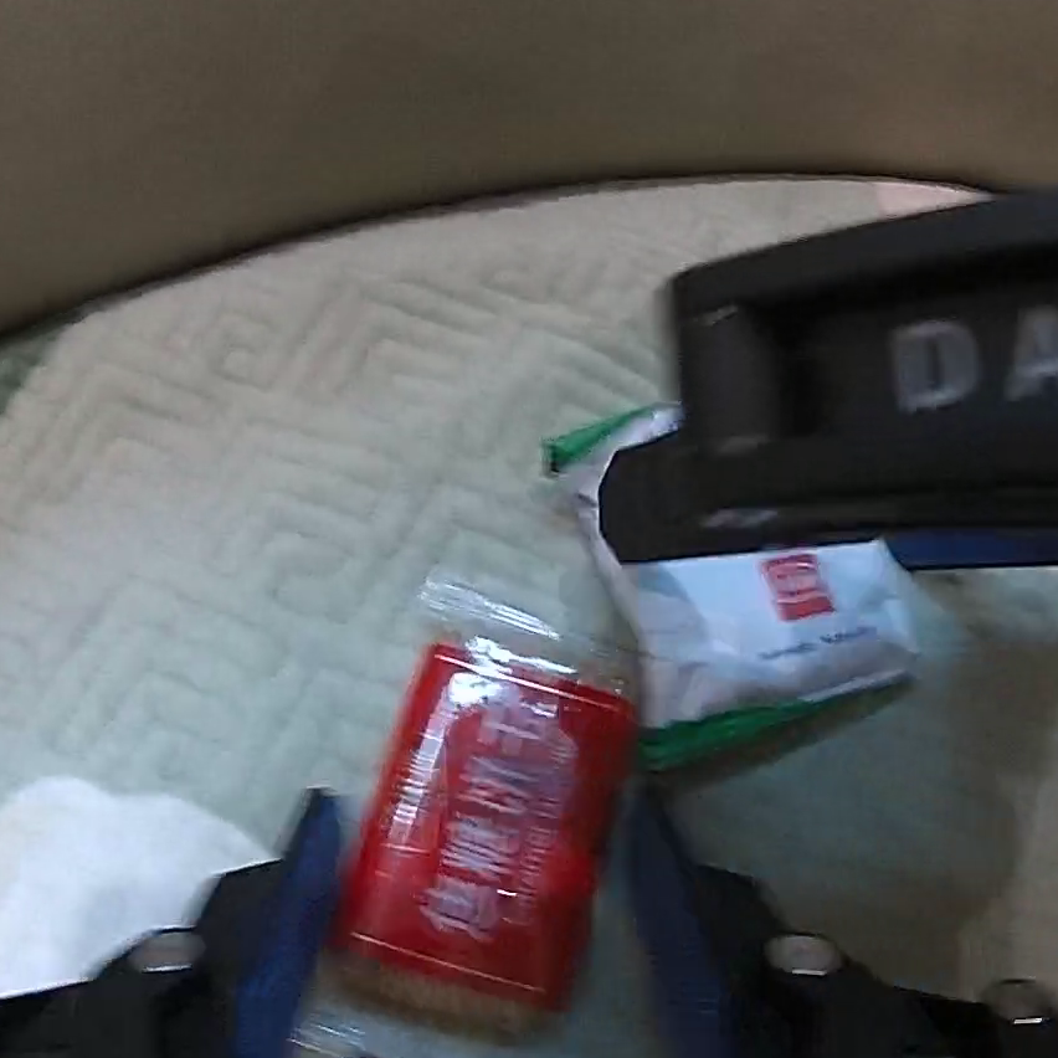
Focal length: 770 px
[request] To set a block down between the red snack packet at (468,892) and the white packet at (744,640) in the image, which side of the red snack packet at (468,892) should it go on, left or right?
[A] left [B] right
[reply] B
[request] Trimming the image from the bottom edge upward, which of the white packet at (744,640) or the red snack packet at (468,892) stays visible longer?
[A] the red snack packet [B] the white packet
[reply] B
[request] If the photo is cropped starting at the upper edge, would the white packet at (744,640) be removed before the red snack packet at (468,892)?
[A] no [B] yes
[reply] B
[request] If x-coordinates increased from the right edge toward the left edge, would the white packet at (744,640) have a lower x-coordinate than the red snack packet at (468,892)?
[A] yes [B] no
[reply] A
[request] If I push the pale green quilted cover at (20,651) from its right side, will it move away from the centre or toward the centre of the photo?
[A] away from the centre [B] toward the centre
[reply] A
